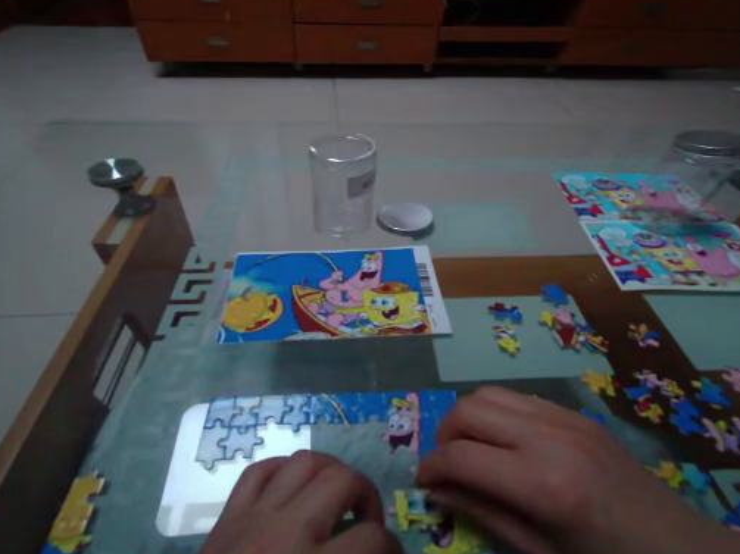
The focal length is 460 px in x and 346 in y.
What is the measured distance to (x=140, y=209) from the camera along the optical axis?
0.542 m

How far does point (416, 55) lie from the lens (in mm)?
1366

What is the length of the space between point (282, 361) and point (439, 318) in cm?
16.8

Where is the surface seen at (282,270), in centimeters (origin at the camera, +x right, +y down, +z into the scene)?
(-7.1, -0.8, 39.2)

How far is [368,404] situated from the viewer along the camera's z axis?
327 mm

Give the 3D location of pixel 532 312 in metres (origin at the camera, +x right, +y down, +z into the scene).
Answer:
(0.125, 0.033, 0.374)

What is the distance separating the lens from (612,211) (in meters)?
0.453

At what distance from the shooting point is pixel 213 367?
1.491 feet

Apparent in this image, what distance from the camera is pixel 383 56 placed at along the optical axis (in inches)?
53.31

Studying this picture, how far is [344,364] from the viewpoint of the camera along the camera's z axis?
45.4cm

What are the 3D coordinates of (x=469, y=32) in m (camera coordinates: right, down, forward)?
(0.341, -1.073, 1.318)

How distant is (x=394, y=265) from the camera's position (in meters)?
0.397

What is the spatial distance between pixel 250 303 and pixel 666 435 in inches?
11.32

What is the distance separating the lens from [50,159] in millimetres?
1070
